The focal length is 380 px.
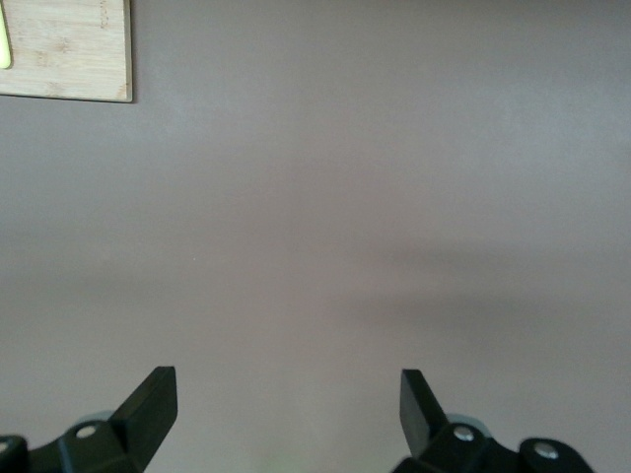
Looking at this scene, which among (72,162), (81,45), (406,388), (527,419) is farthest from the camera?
(527,419)

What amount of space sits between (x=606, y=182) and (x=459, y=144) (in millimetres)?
230

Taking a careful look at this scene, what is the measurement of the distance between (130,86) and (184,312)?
33.8cm

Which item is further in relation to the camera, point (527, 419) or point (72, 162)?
point (527, 419)

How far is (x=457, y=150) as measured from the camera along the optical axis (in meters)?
0.548

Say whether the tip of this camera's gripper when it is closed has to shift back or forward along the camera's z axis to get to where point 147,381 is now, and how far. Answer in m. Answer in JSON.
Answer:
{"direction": "back", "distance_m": 0.029}

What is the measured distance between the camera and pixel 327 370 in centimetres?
61.9

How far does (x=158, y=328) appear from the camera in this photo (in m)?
0.601

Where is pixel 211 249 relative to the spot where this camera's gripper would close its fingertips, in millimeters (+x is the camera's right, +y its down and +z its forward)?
(-150, -42, 412)

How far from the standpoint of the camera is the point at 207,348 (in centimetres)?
60.9

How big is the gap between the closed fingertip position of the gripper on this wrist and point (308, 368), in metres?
0.478

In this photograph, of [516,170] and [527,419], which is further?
[527,419]

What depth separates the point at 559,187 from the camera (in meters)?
0.560

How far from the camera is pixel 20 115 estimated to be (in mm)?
534

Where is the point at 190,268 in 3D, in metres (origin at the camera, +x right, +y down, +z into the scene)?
(-0.194, 0.047, 0.582)

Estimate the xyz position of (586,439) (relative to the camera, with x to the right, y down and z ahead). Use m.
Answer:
(0.460, 0.347, 0.650)

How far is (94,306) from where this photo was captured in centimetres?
59.3

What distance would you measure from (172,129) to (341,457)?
1.965ft

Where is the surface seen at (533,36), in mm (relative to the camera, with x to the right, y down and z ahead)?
(296, -276, 518)

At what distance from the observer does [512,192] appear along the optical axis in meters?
0.562

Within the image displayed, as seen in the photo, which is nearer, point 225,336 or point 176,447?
point 225,336

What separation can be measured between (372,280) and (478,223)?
18.1 centimetres

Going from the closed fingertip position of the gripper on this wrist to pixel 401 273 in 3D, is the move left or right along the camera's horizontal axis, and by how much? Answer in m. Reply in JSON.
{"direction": "right", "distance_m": 0.139}

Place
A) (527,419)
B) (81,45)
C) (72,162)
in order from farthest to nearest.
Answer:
(527,419)
(72,162)
(81,45)

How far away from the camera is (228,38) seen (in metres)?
0.515

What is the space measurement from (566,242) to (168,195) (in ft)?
1.981

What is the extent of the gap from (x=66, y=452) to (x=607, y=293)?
72.0 cm
